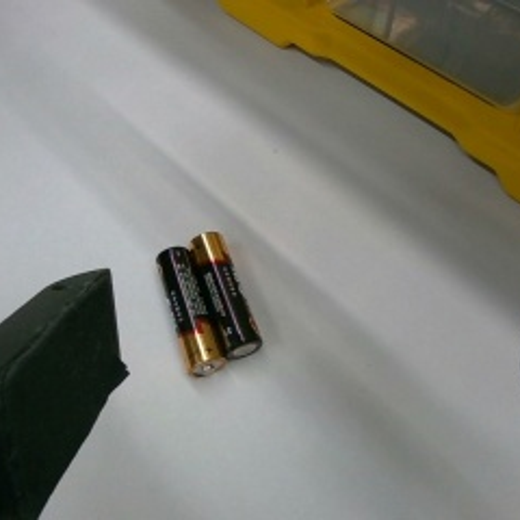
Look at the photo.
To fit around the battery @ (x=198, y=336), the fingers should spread 12 millimeters.
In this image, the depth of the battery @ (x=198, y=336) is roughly 162 millimeters.
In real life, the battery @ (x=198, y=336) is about 50 millimeters long.
